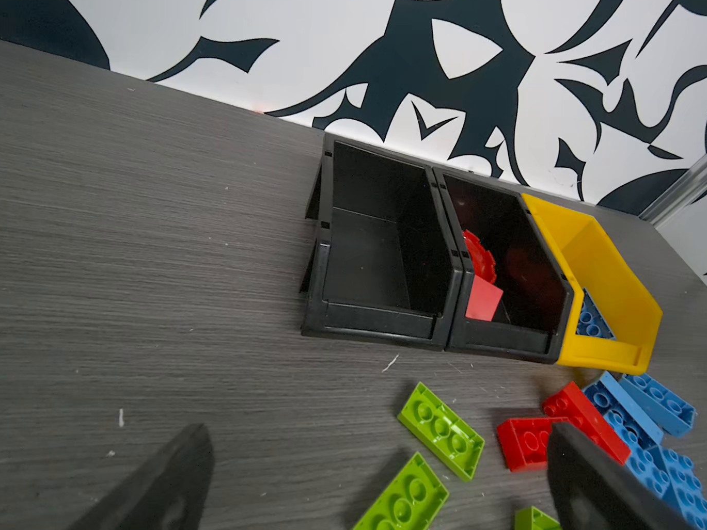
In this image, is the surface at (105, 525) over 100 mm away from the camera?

no

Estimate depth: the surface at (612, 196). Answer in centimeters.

70.6 cm

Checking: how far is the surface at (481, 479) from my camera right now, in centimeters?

26.5 cm

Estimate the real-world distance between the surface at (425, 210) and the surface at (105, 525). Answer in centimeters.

32.1 cm

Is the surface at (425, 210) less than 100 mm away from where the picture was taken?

no

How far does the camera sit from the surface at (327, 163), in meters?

0.315 m

